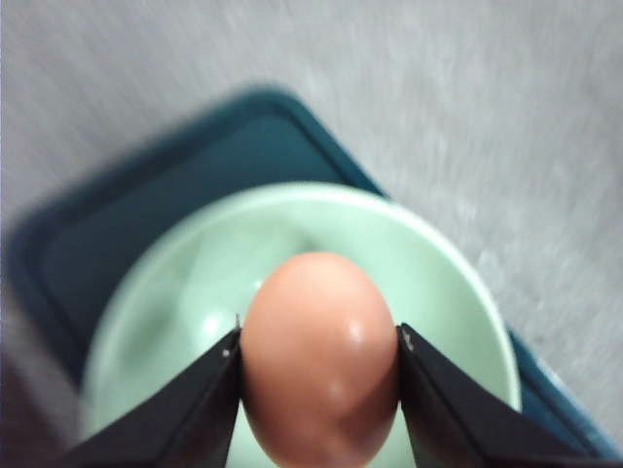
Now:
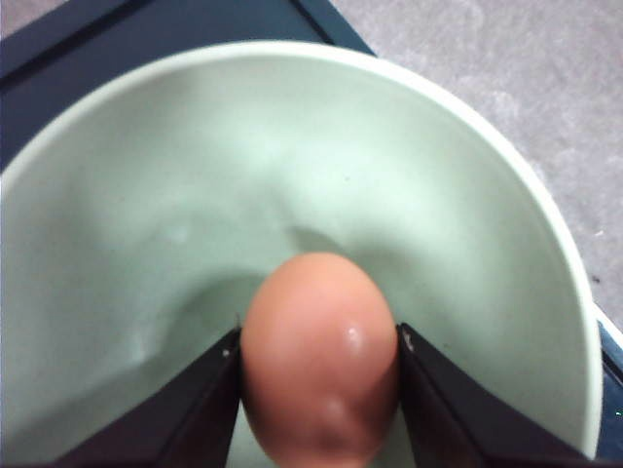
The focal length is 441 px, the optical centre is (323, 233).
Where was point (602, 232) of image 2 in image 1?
[542, 304]
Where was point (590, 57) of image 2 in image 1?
[528, 172]
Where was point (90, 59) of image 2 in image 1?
[164, 177]
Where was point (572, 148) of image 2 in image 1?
[518, 240]
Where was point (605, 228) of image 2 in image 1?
[545, 301]
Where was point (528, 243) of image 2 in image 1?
[471, 314]
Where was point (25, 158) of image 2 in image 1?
[152, 260]
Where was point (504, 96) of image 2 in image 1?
[465, 201]
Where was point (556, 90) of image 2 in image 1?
[503, 197]
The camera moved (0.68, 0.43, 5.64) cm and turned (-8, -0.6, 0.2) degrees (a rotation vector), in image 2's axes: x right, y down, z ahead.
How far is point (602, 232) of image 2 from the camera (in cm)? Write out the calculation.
In image 1: (542, 304)
Lens distortion: small
Without the rotation = (542, 304) rotated by (8, 0.6, -0.2) degrees = (545, 241)
Parallax in x = 545 - 602 = -57 px
Pixels from centre = 545 - 323 = 222 px
Depth = (focal length * move right - pixels from centre * move ahead) / parallax = (441 * 0.68 - 222 * 5.64) / (-57) = (299.88 - 1252.08) / (-57) = -952.2 / (-57) = 16.7 cm
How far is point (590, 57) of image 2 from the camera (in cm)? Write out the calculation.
In image 1: (528, 172)
Lens distortion: small
Without the rotation = (528, 172) rotated by (8, 0.6, -0.2) degrees = (540, 106)
Parallax in x = 540 - 590 = -50 px
Pixels from centre = 540 - 323 = 217 px
Depth = (focal length * move right - pixels from centre * move ahead) / parallax = (441 * 0.68 - 217 * 5.64) / (-50) = (299.88 - 1223.88) / (-50) = -924 / (-50) = 18.5 cm
